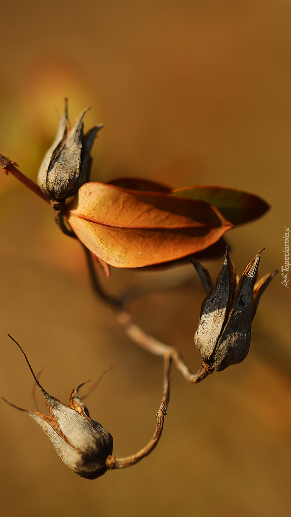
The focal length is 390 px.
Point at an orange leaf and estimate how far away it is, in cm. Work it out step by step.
Pixel: (141, 224)
Edges: (66, 216), (231, 227)
Apparent span = √((231 − 66)² + (227 − 216)²) = 165 px
Actual span ≈ 2.3 cm
Depth = focal length × actual span ÷ apparent span = 390 × 2.3 ÷ 165 = 5.4 cm
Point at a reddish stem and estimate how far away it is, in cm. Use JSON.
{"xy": [25, 180], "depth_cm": 5.6}
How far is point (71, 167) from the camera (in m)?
0.054
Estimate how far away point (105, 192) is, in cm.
5.3
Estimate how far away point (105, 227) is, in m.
0.054
